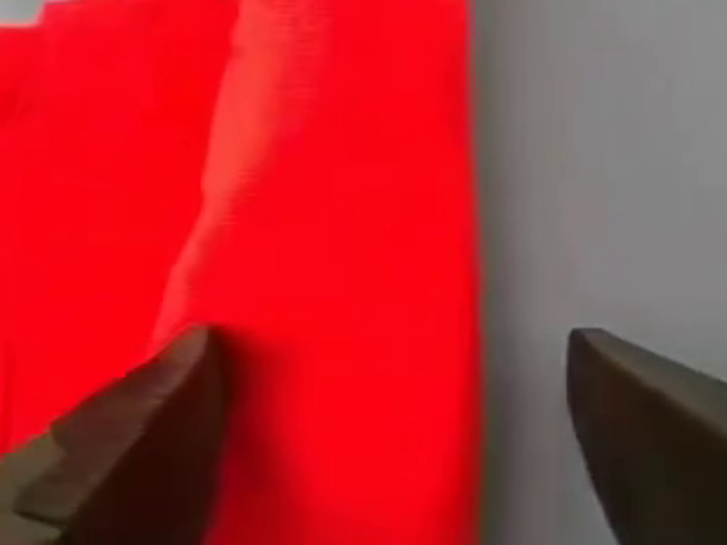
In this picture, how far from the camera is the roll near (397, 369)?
10.8 cm from the camera.

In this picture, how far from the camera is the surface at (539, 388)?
12.0 cm from the camera.

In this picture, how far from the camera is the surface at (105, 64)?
14.1 cm from the camera.

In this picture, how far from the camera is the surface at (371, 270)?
11.0 cm from the camera.

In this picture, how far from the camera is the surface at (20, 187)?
13.5 cm from the camera.

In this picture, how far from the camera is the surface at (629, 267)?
12.3 cm from the camera.

